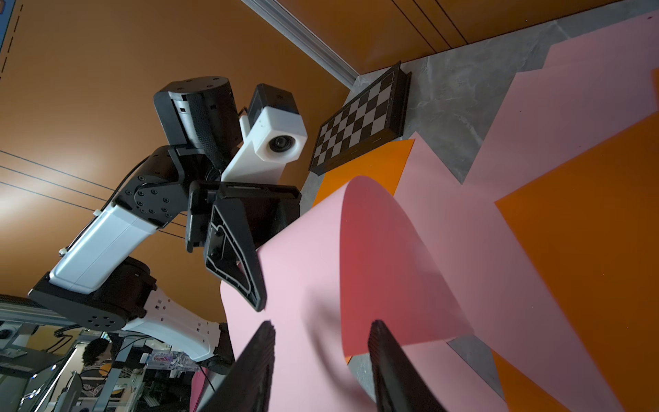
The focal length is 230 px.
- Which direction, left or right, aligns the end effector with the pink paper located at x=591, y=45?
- right
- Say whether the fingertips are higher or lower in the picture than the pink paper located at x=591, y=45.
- lower
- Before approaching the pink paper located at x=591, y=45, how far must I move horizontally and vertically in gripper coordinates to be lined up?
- 11.4 in to the right, 4.6 in up
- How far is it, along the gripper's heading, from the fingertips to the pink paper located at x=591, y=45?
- approx. 9.2 in
